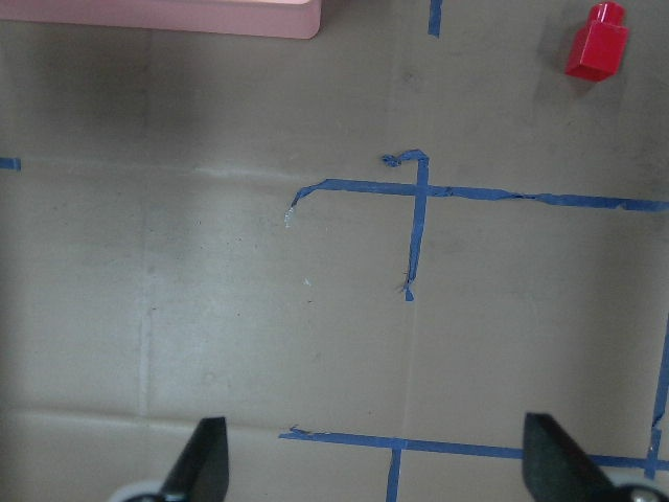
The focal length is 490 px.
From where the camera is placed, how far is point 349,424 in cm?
45.8

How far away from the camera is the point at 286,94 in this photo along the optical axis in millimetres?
429

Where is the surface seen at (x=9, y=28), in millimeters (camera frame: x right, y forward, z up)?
(-292, 431, 201)

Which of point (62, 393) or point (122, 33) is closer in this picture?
point (122, 33)

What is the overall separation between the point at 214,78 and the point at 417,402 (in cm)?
34.7

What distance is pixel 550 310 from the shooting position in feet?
1.44

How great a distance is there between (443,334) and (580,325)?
0.12 meters

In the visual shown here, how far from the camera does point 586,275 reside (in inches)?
17.16

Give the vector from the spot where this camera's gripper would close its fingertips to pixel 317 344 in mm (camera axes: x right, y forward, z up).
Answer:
(-29, 291, -27)

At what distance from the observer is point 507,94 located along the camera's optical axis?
42.3 centimetres

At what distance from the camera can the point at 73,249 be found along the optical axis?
1.477ft

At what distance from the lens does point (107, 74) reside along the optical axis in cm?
43.3

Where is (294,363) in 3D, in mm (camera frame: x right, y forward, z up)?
(-39, 454, -103)

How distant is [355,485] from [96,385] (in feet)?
0.87

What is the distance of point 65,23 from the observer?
1.408 feet

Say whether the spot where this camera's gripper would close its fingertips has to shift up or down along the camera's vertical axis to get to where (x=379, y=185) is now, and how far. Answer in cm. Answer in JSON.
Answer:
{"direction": "up", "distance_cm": 11.8}

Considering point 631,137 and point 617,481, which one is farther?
point 617,481

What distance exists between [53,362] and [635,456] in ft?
1.82

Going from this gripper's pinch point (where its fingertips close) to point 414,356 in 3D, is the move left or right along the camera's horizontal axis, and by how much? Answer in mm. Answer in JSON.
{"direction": "right", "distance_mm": 60}

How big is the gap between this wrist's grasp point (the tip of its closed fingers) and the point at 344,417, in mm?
312

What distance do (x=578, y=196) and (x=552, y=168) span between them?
0.111 ft

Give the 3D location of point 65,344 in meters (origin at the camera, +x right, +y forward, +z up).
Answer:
(-0.257, 0.459, -0.087)

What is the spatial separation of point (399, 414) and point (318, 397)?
7.8 centimetres

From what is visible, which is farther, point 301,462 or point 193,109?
point 301,462

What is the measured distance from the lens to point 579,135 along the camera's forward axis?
0.42 metres
